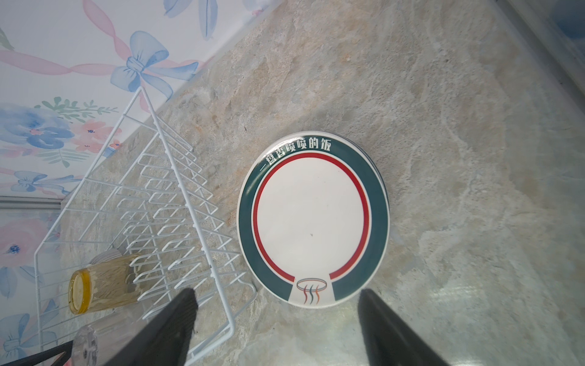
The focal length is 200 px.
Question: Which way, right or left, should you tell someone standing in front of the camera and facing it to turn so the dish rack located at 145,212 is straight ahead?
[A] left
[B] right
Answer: B

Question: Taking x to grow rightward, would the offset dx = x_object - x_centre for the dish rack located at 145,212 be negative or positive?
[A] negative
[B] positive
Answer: A

